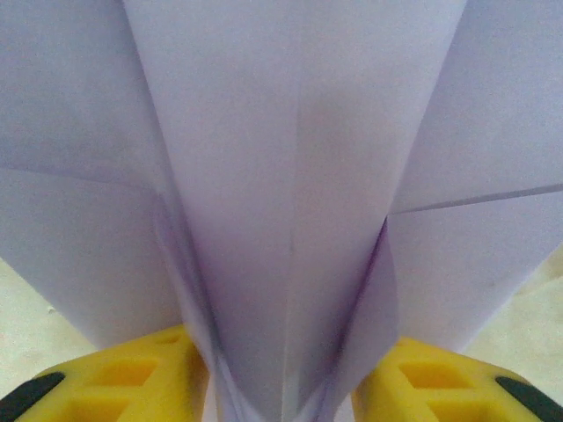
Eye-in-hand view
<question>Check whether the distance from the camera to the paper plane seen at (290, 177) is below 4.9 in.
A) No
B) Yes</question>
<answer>B)</answer>
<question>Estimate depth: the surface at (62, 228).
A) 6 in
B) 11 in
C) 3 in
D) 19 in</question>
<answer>C)</answer>
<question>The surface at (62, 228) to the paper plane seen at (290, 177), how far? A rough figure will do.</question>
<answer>2 in</answer>
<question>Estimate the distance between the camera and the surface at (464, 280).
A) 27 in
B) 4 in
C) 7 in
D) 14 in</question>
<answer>B)</answer>
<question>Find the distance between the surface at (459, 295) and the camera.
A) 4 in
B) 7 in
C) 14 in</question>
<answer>A)</answer>
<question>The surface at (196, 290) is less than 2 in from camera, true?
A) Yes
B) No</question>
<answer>B)</answer>
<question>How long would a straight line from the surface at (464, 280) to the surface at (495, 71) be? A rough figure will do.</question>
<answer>2 in</answer>
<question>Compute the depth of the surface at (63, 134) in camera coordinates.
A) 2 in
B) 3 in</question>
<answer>B)</answer>
